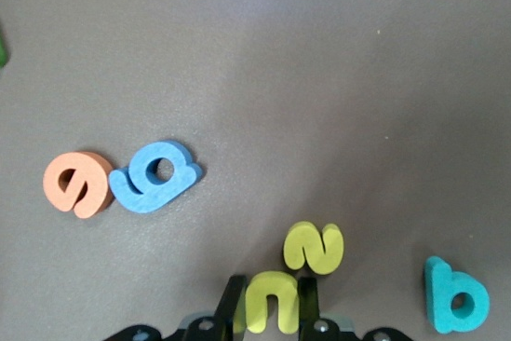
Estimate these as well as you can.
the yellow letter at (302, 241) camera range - 15 cm
